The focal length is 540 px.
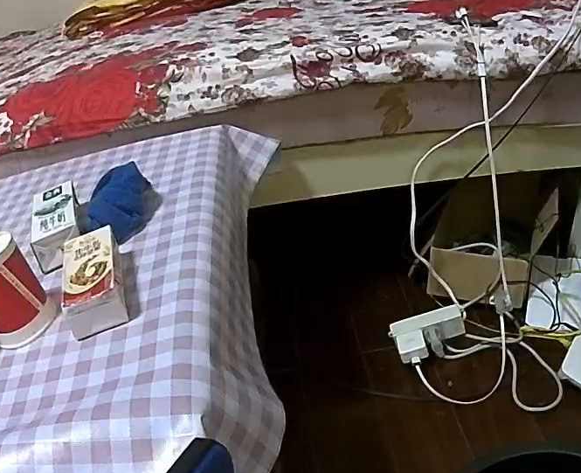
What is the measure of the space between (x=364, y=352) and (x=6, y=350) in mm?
669

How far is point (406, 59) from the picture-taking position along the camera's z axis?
2.559 ft

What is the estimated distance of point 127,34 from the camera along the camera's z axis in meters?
1.19

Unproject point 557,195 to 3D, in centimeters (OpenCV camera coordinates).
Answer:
(51.4, -8.8, 94.8)

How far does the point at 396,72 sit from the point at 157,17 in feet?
2.72

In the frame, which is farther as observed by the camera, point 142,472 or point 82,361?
point 82,361

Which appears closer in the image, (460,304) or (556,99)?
(556,99)

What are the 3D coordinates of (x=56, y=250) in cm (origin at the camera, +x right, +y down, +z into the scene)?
(-24.5, 0.9, 51.7)

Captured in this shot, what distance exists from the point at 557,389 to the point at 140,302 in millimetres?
709

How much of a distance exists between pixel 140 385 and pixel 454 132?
68.2cm

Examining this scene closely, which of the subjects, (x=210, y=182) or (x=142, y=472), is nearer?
(x=142, y=472)

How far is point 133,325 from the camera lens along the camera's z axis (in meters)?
0.42

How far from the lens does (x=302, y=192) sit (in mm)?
909

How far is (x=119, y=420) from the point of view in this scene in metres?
0.34

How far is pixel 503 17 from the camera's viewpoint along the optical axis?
84.6 cm

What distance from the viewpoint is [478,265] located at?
0.97 metres

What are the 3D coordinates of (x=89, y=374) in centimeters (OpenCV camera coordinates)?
(-16.0, 9.8, 38.5)

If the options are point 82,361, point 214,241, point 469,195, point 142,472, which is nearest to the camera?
point 142,472

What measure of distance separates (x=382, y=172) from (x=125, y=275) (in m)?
0.53

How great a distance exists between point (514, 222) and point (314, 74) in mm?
623

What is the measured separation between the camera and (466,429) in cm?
77.4

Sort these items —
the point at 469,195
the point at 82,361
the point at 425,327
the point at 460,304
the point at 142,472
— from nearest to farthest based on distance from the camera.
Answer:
the point at 142,472 < the point at 82,361 < the point at 425,327 < the point at 460,304 < the point at 469,195

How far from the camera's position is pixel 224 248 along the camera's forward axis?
0.54 meters
